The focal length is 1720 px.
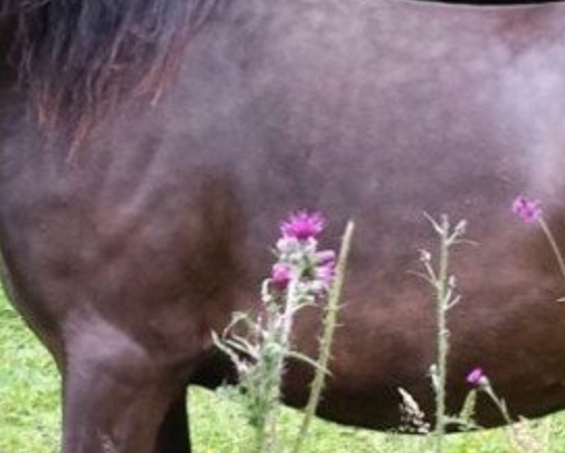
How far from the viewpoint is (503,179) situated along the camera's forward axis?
2.71 meters

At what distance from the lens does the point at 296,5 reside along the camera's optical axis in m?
2.91

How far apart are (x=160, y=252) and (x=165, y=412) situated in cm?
26

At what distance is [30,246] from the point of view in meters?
2.76

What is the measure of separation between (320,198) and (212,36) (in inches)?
13.3

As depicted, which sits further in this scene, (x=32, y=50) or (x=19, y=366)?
(x=19, y=366)

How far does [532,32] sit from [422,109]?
0.79 feet

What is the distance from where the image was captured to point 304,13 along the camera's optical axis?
290 centimetres

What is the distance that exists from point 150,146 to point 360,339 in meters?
0.46

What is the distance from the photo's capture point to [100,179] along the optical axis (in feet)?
9.03

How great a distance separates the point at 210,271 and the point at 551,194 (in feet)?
1.83

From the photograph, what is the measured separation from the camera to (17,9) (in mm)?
2819

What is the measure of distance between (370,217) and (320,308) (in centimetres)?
17

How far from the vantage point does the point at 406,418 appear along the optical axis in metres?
2.78

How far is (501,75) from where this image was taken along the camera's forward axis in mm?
2793

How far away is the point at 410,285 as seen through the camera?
2739mm

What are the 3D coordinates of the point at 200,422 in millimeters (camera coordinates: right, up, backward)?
(-217, -520, -4566)

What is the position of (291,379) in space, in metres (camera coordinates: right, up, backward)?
(0.02, -0.25, -2.81)

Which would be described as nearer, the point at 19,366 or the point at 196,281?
the point at 196,281

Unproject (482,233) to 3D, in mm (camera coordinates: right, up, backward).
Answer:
(319, -12, -2721)

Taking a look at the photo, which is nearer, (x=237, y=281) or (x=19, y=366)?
(x=237, y=281)
